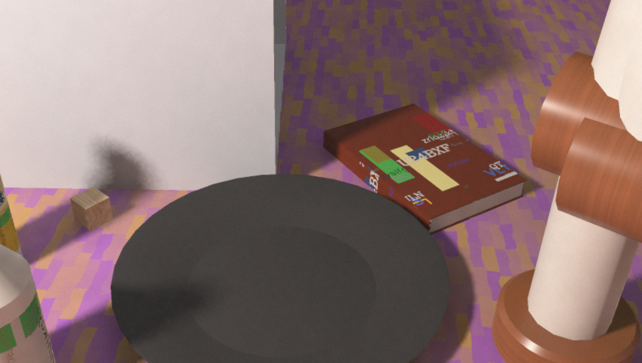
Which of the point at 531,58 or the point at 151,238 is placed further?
the point at 531,58

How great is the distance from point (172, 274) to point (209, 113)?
0.151 meters

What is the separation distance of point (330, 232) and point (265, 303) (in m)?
0.103

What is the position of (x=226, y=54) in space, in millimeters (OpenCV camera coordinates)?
(-80, -108, 618)

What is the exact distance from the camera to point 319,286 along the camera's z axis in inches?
23.11

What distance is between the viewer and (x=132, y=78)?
630 mm

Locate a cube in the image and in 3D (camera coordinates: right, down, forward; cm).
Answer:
(91, 208), at (-20.0, 2.3, 63.5)

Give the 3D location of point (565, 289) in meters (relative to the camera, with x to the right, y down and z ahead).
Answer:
(0.163, 0.072, 0.485)

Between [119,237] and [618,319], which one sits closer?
[618,319]

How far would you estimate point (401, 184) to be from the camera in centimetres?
68.0

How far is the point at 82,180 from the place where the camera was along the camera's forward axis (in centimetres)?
69.1

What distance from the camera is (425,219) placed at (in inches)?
25.41

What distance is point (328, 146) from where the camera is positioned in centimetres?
75.8

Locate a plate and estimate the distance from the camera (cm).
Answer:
[280,276], 59.6 cm

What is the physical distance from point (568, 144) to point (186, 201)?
1.140 ft

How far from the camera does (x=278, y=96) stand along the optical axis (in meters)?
0.832

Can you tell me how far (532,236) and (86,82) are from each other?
1.365 feet

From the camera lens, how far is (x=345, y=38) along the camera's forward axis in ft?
3.273

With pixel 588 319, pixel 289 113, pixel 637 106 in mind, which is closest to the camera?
pixel 637 106
